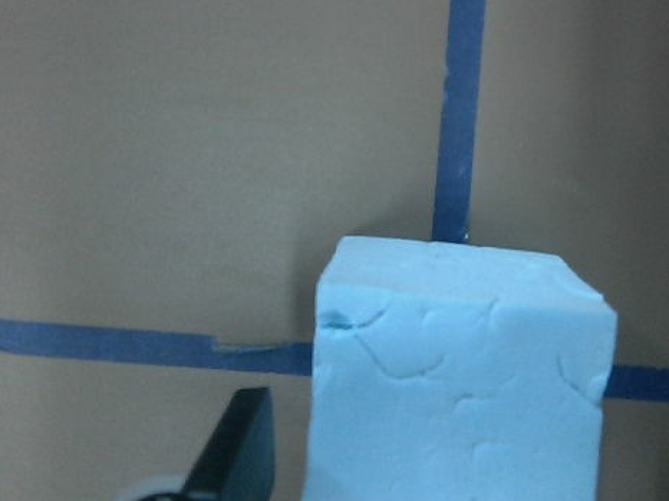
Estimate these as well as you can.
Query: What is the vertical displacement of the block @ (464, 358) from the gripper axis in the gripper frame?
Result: Up by 0.8 in.
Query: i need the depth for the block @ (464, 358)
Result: 5.2 in.
